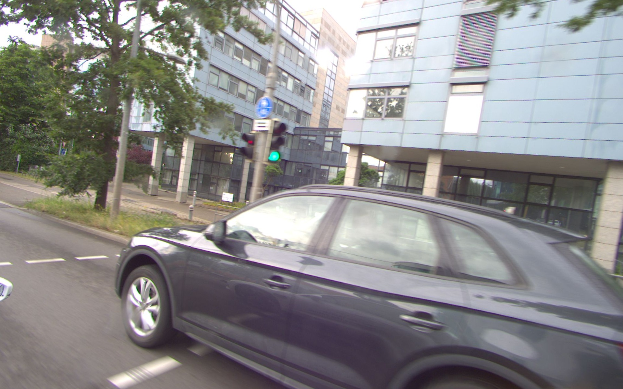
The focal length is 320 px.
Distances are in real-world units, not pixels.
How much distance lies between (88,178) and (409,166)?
20007mm

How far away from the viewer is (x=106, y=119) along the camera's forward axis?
10085 mm

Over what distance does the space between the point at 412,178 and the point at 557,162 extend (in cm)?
1374

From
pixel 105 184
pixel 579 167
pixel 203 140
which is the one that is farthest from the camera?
pixel 203 140

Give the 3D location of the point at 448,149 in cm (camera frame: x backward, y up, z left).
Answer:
(-1660, 267, -702)

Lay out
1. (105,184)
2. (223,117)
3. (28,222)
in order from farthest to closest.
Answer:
(223,117) → (105,184) → (28,222)

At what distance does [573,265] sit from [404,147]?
17433mm

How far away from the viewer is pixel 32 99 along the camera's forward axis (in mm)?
33565

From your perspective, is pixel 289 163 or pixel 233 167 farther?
pixel 289 163

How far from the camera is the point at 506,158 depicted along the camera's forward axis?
16559 millimetres

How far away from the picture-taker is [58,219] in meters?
9.52

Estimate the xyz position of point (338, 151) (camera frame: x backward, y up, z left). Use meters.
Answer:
(-42.06, 6.49, -3.34)

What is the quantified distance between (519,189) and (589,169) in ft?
14.7

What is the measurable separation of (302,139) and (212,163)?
11.5m

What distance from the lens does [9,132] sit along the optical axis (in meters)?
31.8

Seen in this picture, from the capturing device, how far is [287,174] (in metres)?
42.7

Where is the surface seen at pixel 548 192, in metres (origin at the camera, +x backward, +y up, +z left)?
(-19.40, 0.63, -14.28)

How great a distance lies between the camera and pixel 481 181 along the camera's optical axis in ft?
70.3

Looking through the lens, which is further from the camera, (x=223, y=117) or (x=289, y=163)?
(x=289, y=163)

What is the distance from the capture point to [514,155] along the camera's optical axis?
15280 millimetres

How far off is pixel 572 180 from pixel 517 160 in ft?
22.3

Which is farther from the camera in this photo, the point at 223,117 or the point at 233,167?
the point at 233,167

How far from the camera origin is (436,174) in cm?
1742
